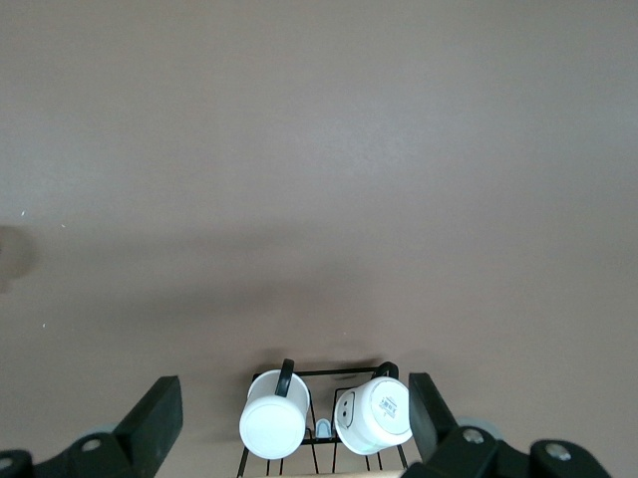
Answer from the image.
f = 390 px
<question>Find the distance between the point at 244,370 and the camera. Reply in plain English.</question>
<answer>The distance between the lens and the point at 244,370 is 64.2 cm.</answer>
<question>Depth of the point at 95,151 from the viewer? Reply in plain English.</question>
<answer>Looking through the camera, the point at 95,151 is about 58.2 cm away.</answer>
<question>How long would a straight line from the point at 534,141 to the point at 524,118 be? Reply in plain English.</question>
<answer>Going straight from the point at 534,141 to the point at 524,118 covers 4.0 cm.</answer>
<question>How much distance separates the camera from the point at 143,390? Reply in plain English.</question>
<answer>Measured from the camera, the point at 143,390 is 64.2 cm away.</answer>
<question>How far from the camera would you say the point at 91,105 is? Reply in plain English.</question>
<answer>The point at 91,105 lies at roughly 57.1 cm from the camera.</answer>
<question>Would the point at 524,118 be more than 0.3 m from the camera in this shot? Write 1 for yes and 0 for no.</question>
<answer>1</answer>
